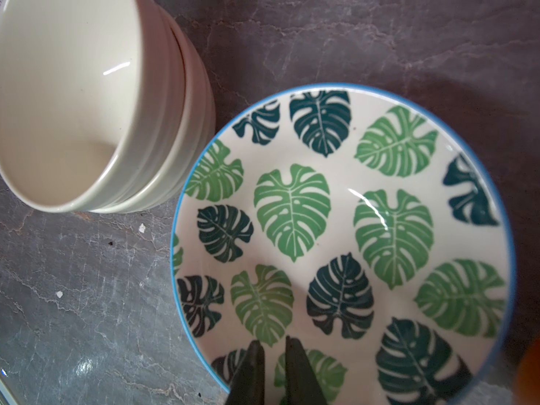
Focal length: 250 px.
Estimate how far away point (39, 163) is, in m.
0.14
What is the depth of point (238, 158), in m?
0.12
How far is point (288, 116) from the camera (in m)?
0.11
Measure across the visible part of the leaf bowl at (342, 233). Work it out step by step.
Actual size ≈ 12.2 cm
Edge pixels: (173, 231), (514, 286)
Size in the image = √((514 − 173)² + (286 − 231)²) = 345 px
